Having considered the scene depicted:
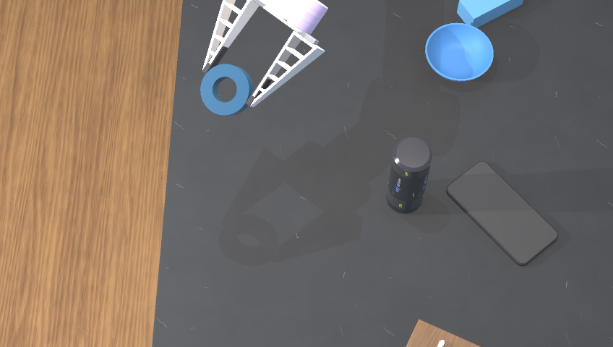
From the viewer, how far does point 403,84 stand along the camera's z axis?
2177 millimetres

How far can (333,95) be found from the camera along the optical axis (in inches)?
85.25

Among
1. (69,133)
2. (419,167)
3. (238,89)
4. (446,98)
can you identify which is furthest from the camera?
(69,133)

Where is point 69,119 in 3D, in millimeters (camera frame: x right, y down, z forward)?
(-458, -104, 2827)

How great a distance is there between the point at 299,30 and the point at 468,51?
48.4 cm

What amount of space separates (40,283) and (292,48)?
3.404 feet

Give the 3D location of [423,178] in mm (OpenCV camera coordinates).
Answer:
(160, 6, 1991)

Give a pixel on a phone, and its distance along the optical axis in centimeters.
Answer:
[502,213], 207.2 centimeters

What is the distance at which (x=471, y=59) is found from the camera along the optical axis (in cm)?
219.7

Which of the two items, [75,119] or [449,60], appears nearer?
[449,60]

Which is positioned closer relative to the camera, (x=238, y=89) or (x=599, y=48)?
(x=238, y=89)

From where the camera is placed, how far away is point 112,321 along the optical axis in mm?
2633

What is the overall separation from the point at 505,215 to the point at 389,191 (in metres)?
0.170

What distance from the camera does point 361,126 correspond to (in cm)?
214.2

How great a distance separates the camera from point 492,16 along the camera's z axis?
2227mm

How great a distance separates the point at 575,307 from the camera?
2016 millimetres

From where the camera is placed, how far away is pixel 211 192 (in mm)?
2083

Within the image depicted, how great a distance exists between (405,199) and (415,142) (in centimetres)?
9.7
